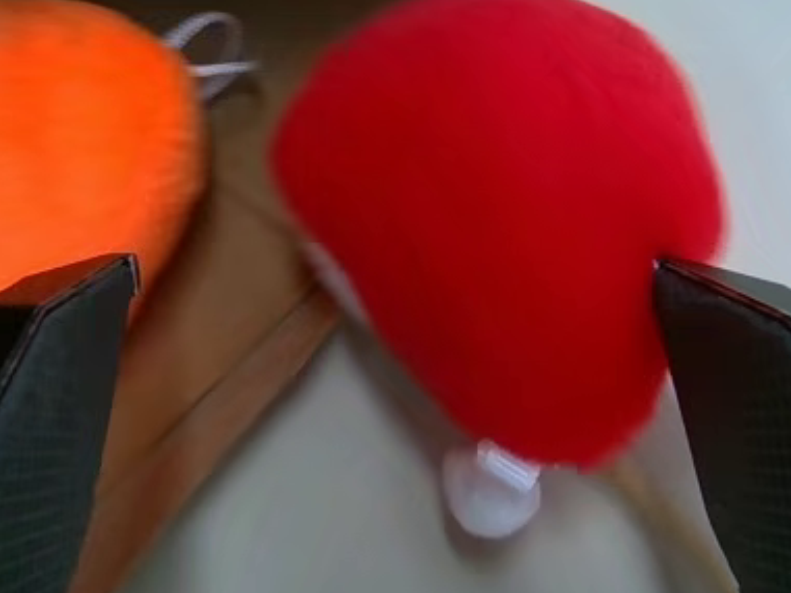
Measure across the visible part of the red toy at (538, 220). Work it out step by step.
Actual size ~ 5.0 cm
Endpoints: (365, 318), (700, 129)
Apparent size = sqrt((700 - 365)**2 + (318 - 129)**2) = 385 px
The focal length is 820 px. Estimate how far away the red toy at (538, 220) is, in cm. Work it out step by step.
Depth = focal length * actual size / apparent size = 820 * 5.0 / 385 = 10.6 cm
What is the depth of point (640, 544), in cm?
11.0
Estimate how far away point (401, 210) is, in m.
0.11
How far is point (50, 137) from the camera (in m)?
0.13
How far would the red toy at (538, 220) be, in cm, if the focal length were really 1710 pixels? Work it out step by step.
Depth = focal length * actual size / apparent size = 1710 * 5.0 / 385 = 22.2 cm
